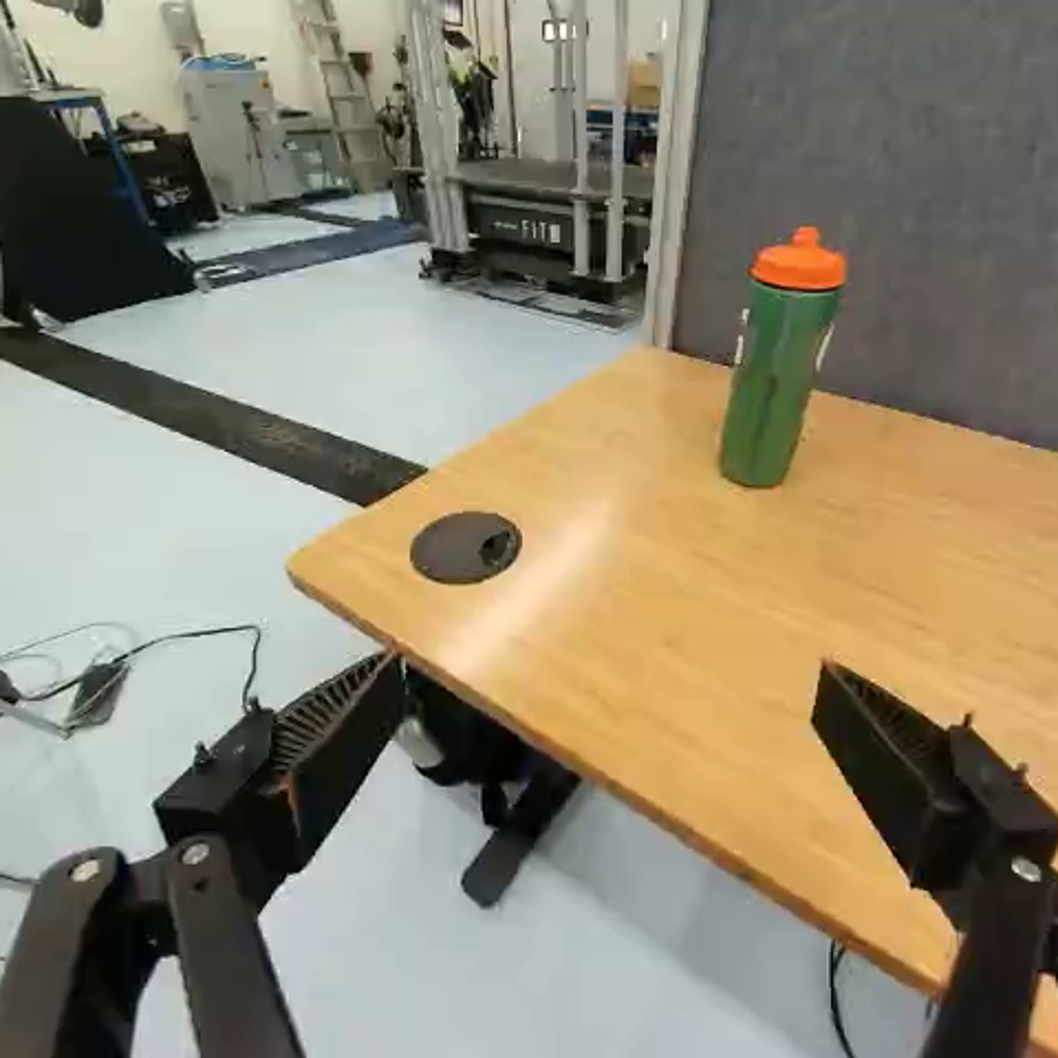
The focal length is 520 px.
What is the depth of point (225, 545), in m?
1.46
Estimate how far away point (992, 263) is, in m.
0.57
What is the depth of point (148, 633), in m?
1.23
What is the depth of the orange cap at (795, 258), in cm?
39.9
